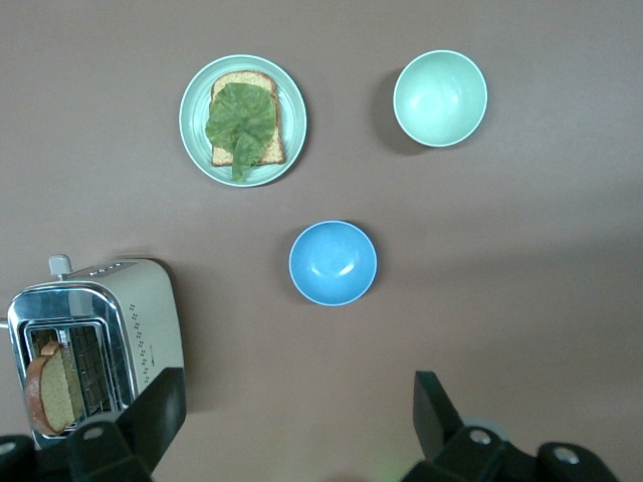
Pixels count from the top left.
Give the horizontal offset in the image from the fingertips to the toaster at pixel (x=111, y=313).
A) 10.5 inches to the left
B) 10.5 inches to the right
Answer: A
Let me know the depth of the toaster.
A) 19.6 inches
B) 28.3 inches
Answer: A
